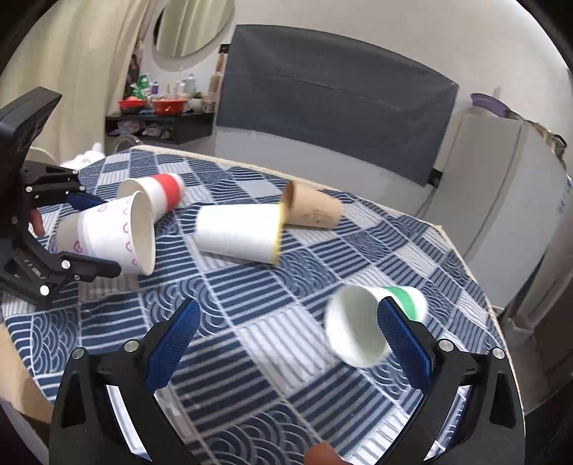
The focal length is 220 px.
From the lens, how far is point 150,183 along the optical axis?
229mm

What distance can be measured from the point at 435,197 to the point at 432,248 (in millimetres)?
760

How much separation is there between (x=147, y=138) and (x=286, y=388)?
1.18 metres

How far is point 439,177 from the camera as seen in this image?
0.91 m

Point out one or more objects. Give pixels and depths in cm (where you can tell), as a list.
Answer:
- fridge (501, 186)
- green-banded white cup (369, 326): 21.0 cm
- blue patterned tablecloth (250, 315): 19.8 cm

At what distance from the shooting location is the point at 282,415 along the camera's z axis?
0.12 m

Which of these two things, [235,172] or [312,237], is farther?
[235,172]

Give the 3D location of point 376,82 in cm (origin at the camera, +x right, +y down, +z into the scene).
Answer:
(41.6, -70.9, 75.8)

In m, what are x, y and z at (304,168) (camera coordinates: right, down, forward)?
(0.096, -0.350, 1.068)

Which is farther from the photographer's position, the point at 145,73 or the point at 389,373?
the point at 145,73

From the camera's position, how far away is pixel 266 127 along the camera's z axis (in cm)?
100.5

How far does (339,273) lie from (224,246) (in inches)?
5.85

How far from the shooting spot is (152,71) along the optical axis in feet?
2.93

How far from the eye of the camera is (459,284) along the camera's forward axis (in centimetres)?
31.4

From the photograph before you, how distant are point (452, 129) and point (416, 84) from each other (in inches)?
11.49

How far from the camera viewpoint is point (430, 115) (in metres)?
0.76

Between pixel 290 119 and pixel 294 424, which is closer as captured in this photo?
pixel 294 424

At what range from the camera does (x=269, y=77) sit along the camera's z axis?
862 mm
